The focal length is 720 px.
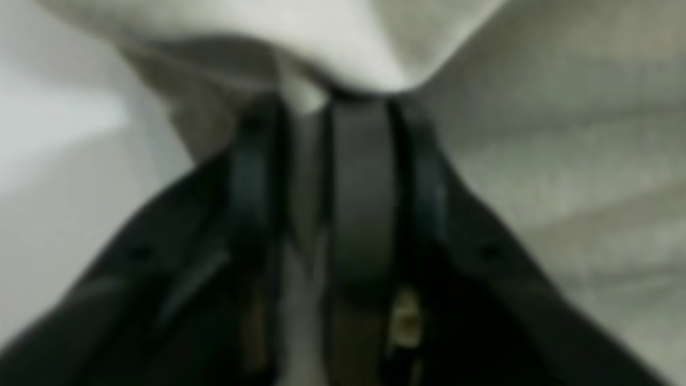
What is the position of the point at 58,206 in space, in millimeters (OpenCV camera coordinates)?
(-51, 2, 128)

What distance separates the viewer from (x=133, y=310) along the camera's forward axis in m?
0.07

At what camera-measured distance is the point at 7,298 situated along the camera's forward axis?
138mm

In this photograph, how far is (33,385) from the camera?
0.06 metres

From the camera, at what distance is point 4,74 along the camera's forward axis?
0.12 metres

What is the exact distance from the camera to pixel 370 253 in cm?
9.3

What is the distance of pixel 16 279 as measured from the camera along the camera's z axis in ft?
0.45

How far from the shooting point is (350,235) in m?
0.09

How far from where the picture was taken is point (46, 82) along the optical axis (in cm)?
11.7

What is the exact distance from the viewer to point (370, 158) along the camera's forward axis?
96 millimetres
